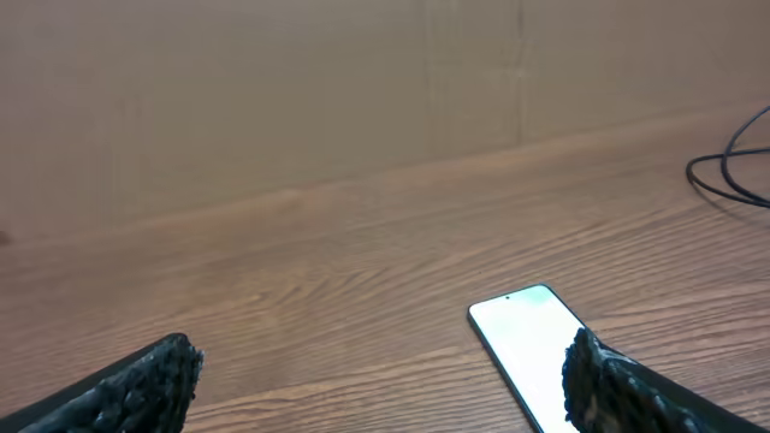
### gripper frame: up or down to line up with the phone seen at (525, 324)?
It's down in the gripper's frame.

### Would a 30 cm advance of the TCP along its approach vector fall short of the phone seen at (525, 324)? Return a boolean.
false

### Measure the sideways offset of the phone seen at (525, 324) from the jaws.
Something like 0.109 m right.

